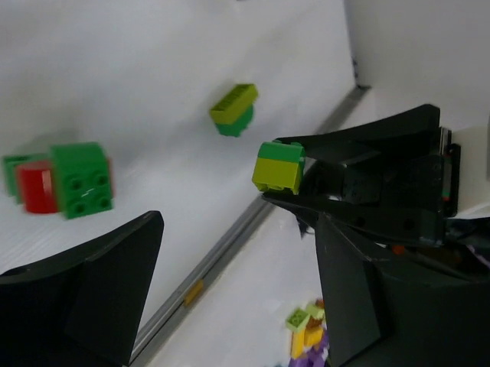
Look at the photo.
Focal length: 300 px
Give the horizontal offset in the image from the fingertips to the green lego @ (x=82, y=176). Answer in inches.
4.0 inches left
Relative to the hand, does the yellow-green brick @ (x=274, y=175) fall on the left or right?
right
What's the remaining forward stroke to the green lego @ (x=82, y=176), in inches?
1.8 inches
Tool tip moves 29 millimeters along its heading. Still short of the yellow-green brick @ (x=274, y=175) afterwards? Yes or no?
yes
